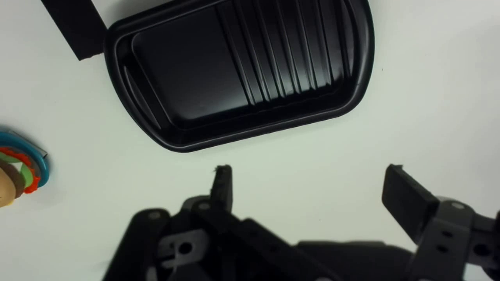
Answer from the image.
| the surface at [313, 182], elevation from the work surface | 0 millimetres |
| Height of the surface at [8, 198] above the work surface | 52 millimetres |
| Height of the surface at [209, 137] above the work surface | 21 millimetres |
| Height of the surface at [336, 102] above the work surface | 19 millimetres |
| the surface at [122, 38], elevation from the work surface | 26 millimetres |
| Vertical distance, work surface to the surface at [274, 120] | 18 millimetres |
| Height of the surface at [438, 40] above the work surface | 0 millimetres |
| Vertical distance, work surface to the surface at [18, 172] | 32 millimetres |
